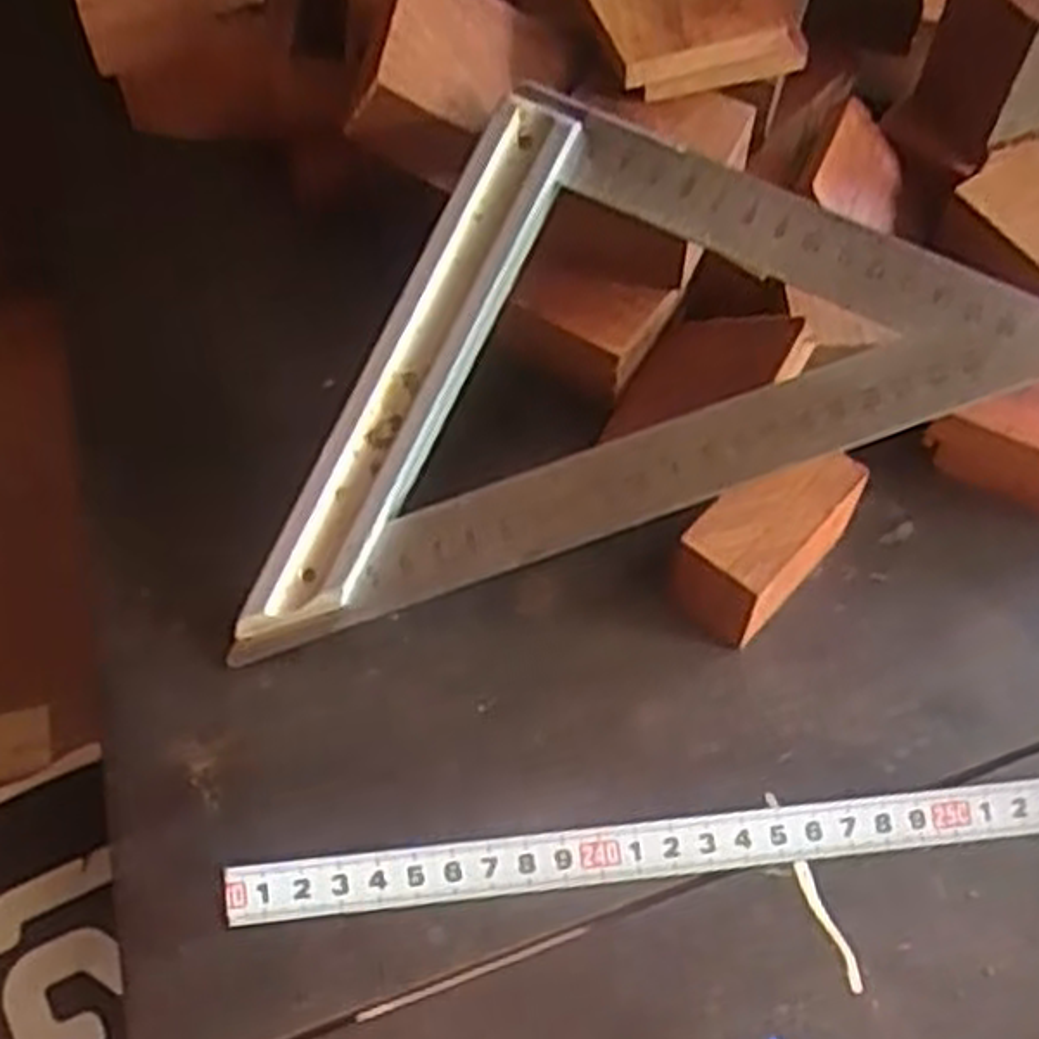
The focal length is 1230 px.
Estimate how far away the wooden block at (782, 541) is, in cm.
36.1
